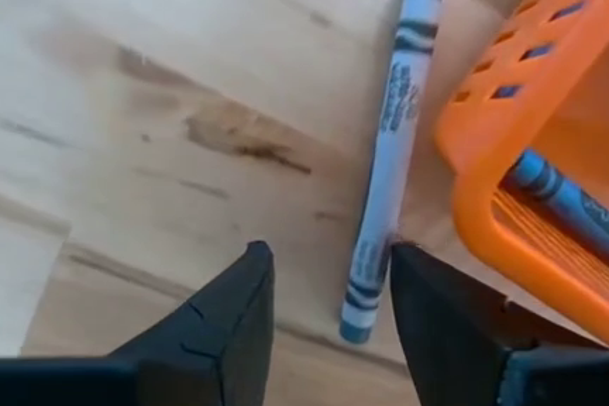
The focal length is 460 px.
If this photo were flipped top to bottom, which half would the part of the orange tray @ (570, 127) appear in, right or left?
right

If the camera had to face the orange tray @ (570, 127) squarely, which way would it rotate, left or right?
right

